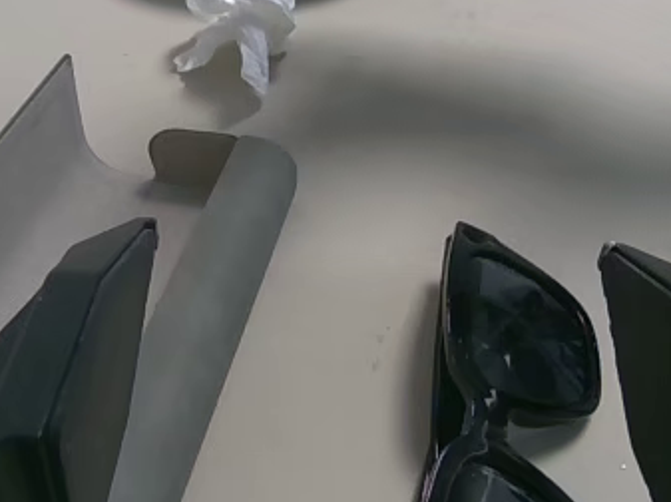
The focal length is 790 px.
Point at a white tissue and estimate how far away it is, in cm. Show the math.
Location: (243, 4)
Endpoints: (190, 9), (285, 39)
Span in the image = sqrt((285 - 190)^2 + (39 - 9)^2) = 100 px
Real span: about 4.6 cm
Depth = focal length * real span / span in the image = 790 * 4.6 / 100 = 36.3 cm
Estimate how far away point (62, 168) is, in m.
0.296
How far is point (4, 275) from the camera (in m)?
0.271
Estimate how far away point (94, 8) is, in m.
0.419
